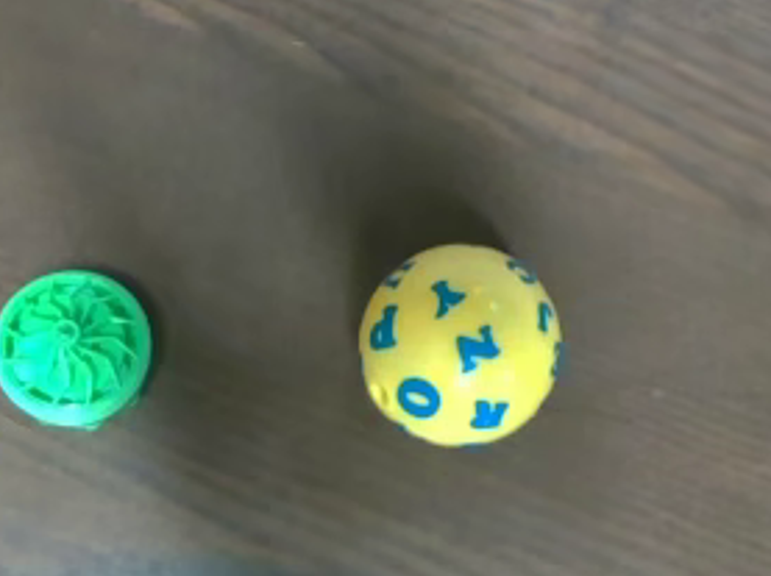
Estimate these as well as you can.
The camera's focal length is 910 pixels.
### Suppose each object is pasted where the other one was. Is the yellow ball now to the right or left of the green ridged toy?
Left.

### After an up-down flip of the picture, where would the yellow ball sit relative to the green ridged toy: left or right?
Right.

